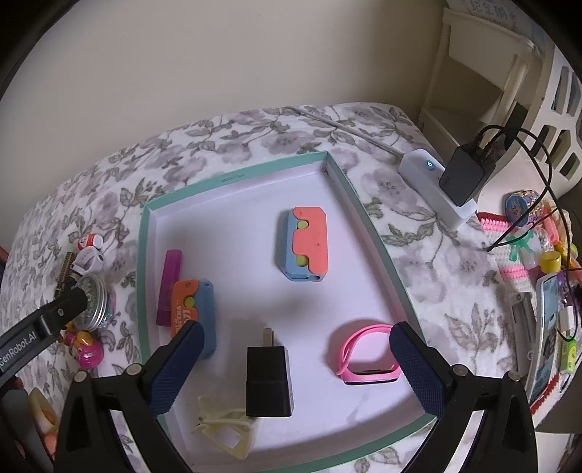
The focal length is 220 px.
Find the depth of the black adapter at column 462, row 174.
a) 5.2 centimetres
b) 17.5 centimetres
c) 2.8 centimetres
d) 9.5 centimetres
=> b
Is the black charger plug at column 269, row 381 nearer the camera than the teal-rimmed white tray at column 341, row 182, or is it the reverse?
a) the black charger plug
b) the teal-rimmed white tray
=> a
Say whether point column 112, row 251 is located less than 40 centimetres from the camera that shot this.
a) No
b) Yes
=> b
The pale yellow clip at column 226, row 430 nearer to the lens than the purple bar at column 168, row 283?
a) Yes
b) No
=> a
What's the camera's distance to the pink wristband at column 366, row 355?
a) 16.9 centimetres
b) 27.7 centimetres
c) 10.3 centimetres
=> a
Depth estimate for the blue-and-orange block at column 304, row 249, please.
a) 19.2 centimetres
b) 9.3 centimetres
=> a
